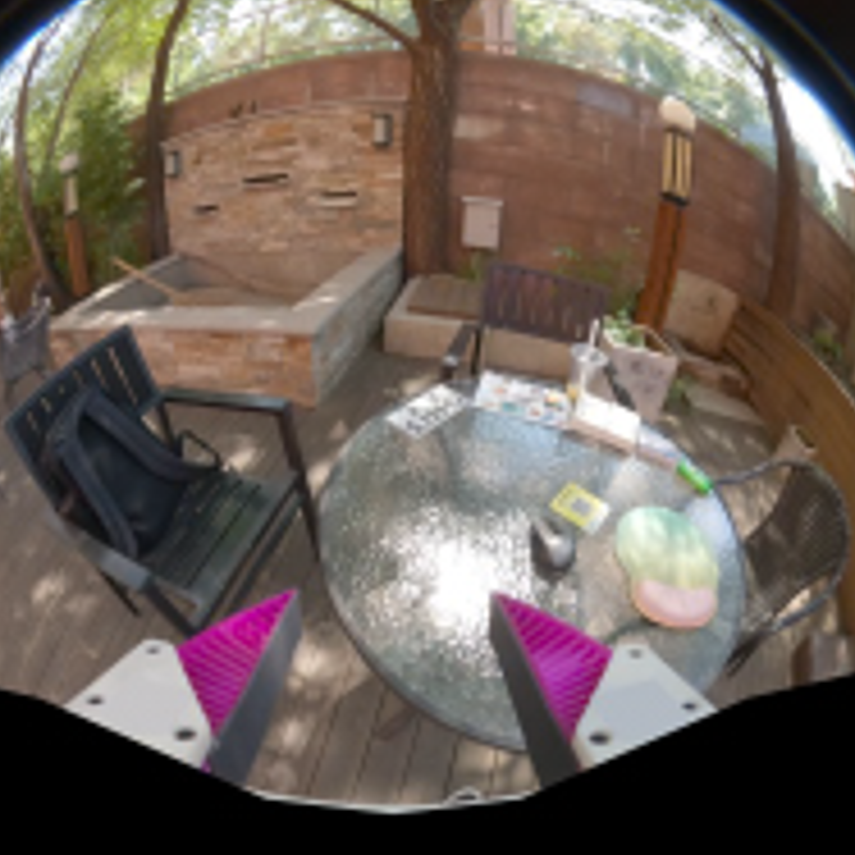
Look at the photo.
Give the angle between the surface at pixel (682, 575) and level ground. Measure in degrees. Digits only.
5
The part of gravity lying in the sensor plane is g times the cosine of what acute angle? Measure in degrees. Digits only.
37
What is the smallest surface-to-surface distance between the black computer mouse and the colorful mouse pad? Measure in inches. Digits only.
4
